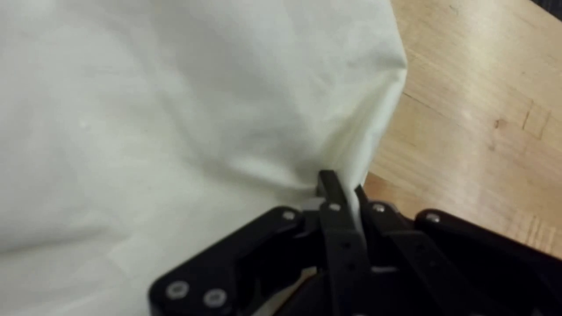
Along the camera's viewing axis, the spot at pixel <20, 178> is 6.1 inches out.
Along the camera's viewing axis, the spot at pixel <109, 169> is 6.7 inches out.
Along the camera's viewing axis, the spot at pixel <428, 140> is 8.3 inches out.
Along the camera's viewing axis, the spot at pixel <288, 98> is 7.4 inches out.
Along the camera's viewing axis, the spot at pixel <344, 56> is 7.6 inches out.
